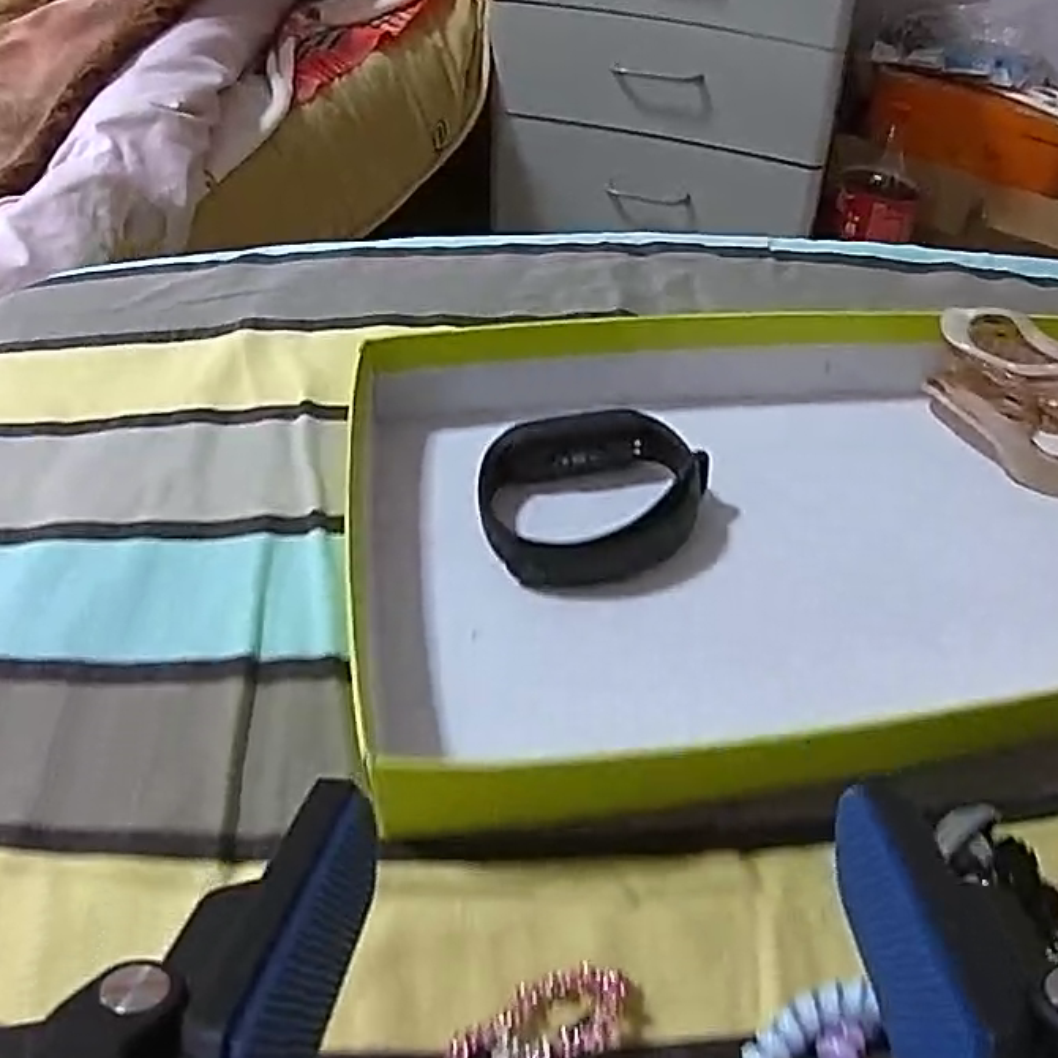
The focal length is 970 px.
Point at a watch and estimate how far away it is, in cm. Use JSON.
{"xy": [577, 446], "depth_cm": 28.4}
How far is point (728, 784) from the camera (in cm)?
21.5
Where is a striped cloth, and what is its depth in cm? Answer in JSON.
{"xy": [76, 695], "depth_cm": 23.1}
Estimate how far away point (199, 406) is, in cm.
31.1
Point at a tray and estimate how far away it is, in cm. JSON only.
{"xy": [874, 602], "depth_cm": 26.9}
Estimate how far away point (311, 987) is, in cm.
8.7
